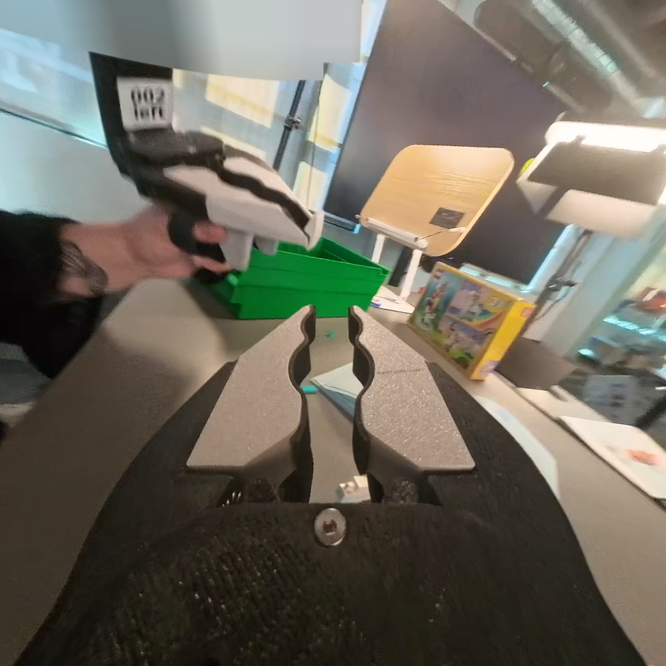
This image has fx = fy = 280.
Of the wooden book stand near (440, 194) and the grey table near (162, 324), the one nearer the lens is the grey table.
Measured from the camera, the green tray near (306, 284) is 40.8 centimeters away.
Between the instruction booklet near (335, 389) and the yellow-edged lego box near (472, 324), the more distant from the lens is the yellow-edged lego box.
